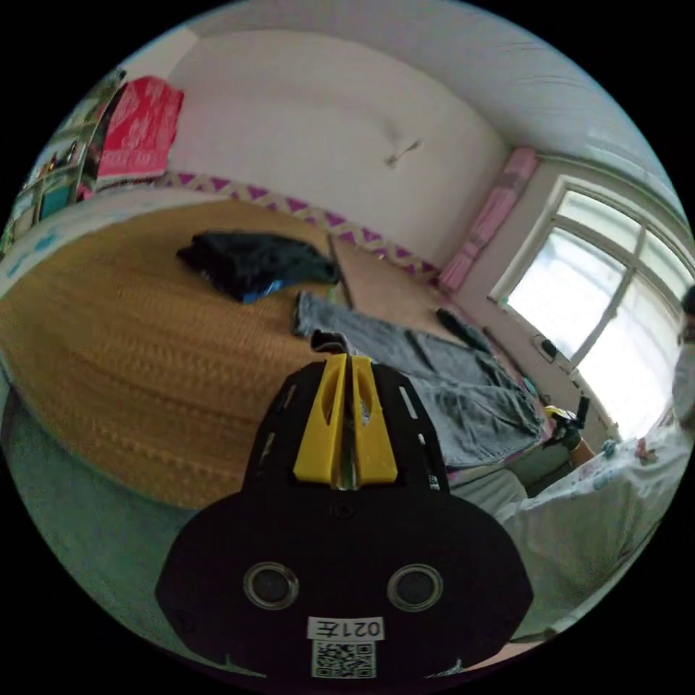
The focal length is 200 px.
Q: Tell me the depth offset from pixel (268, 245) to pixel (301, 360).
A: Around -0.10 meters
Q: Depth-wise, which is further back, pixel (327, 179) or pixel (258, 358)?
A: Pixel (327, 179)
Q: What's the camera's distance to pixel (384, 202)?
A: Around 1.66 meters
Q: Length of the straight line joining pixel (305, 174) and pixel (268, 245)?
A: Around 1.68 meters
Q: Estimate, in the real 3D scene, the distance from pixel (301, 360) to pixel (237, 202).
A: Around 1.77 meters
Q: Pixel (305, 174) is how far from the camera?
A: Around 1.39 meters
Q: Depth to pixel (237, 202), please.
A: Around 1.24 meters
